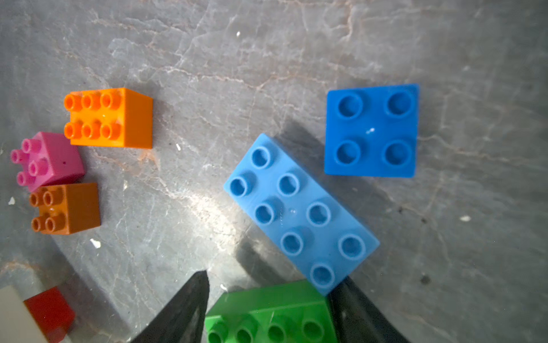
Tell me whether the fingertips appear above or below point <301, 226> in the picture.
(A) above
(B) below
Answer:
B
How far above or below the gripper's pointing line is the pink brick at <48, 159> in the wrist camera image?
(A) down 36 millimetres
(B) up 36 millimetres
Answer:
B
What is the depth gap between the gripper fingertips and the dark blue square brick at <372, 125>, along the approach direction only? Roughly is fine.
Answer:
8 millimetres
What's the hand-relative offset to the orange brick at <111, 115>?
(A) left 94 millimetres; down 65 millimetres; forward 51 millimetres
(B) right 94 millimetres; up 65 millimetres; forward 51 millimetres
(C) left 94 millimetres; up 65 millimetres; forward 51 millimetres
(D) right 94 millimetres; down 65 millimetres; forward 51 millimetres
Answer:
C
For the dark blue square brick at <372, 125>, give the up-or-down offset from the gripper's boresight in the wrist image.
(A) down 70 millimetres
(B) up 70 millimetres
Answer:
B
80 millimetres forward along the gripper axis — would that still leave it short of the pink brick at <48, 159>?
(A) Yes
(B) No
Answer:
B
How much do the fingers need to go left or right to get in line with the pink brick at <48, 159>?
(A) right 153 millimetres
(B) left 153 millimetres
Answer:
B
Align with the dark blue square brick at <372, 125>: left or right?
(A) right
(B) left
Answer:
A
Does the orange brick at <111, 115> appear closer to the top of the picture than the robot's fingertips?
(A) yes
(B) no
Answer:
A
